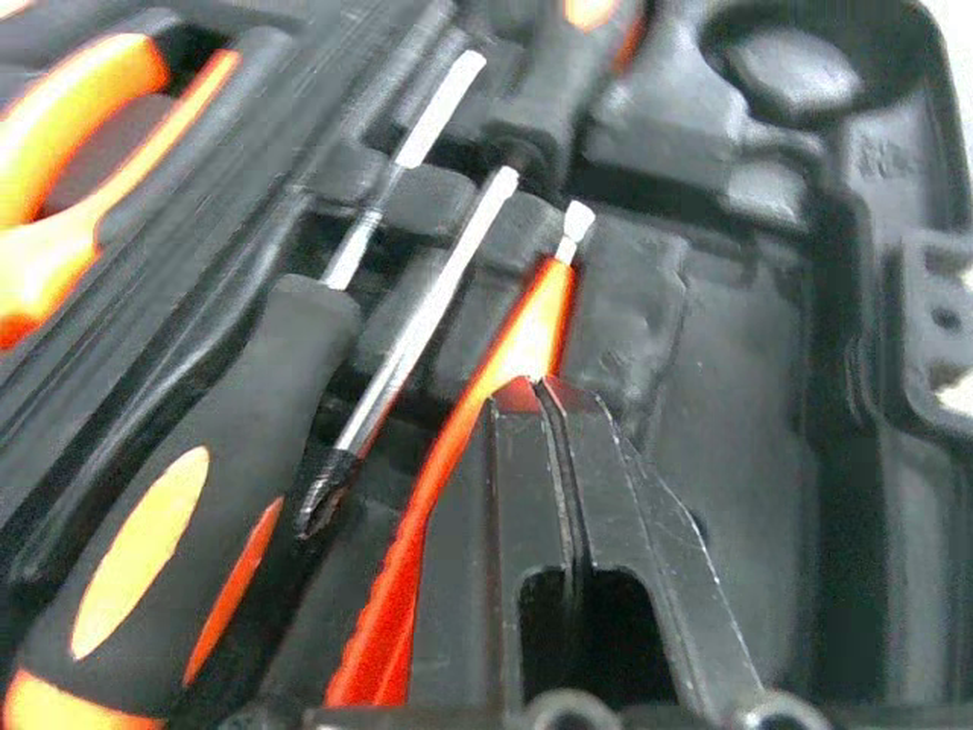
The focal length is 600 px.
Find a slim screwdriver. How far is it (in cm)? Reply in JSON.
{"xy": [129, 630], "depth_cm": 8.0}
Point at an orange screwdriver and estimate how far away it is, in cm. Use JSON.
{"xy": [373, 672], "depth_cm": 8.5}
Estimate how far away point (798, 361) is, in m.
0.125
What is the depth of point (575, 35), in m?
0.147
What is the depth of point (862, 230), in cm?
12.0
